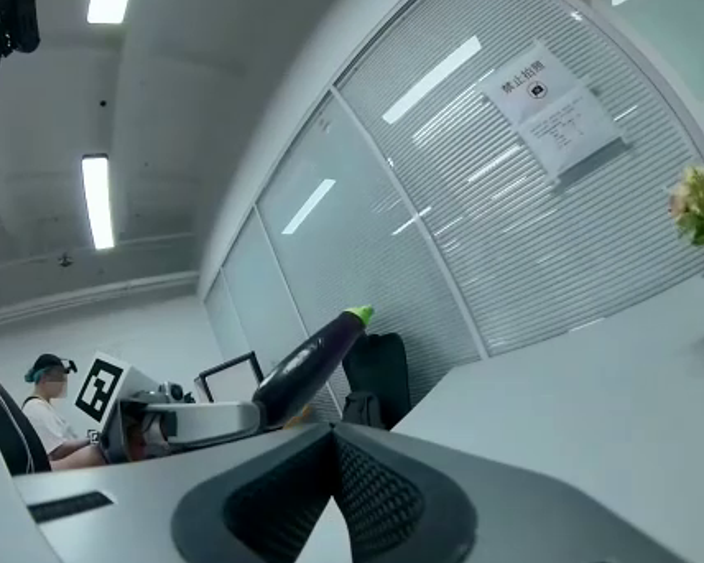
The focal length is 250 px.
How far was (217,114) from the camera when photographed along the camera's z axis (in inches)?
90.29

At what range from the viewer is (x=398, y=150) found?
3.732 ft

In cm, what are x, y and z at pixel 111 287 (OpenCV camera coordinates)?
(-313.3, -0.3, 245.9)

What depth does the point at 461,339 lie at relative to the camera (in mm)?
1056

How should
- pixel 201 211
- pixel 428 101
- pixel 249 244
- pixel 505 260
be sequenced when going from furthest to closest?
pixel 201 211 → pixel 249 244 → pixel 428 101 → pixel 505 260

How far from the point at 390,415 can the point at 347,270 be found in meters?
0.829

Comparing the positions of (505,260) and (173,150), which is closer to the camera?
(505,260)

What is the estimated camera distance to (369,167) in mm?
1266

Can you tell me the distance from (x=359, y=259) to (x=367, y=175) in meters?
0.454

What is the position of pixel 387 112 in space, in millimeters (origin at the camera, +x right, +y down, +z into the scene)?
(181, -852, 1142)

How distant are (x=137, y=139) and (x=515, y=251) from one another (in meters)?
3.457

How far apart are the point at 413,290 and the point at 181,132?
2.972m

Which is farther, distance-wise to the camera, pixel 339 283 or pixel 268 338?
pixel 268 338

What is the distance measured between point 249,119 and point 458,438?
2.630m

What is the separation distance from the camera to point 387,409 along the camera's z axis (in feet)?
3.641

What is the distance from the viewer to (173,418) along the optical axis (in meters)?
0.154

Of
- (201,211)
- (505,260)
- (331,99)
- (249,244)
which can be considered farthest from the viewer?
(201,211)

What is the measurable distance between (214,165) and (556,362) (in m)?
3.342

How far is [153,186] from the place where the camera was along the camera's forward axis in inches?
103.30

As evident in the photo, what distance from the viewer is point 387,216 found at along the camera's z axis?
4.062ft

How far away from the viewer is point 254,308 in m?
2.348

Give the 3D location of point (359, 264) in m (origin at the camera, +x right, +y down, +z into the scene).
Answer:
(0.042, -0.098, 1.400)
